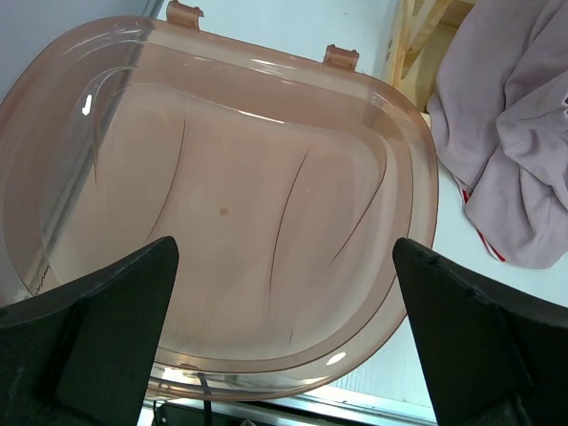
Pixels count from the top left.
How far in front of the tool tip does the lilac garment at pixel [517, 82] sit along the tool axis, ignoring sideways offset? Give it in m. Approx. 0.297 meters
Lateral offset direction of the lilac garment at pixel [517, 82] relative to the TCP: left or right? Right
